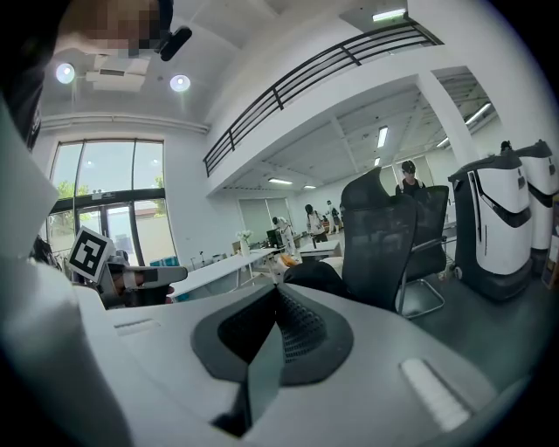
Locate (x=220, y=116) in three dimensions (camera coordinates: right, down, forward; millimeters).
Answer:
(-1692, -3121, 3219)

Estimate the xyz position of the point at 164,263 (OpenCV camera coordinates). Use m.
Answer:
(-2.120, 0.822, 2.001)

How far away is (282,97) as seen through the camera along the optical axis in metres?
1.99

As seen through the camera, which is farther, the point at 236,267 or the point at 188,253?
the point at 188,253

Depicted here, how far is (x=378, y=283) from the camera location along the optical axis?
0.48 m

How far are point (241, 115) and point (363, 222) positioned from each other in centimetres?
336.5

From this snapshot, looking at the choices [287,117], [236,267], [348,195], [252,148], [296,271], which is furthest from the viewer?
[252,148]

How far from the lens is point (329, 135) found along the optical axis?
254.3 centimetres

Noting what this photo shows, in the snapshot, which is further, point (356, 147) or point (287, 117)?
point (356, 147)

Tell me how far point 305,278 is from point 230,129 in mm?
3683

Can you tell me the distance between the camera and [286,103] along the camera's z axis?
1980mm

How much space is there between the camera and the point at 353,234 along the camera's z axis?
708mm

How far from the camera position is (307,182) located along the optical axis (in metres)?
5.52

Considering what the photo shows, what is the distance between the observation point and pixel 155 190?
2.86m

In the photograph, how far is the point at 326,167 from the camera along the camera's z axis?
4447 millimetres

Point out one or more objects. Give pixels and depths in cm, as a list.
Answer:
- bag (312, 273): 51.4 cm
- chair (384, 244): 45.6 cm

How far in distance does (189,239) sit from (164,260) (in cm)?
130.6

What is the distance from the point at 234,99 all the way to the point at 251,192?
3.34 m
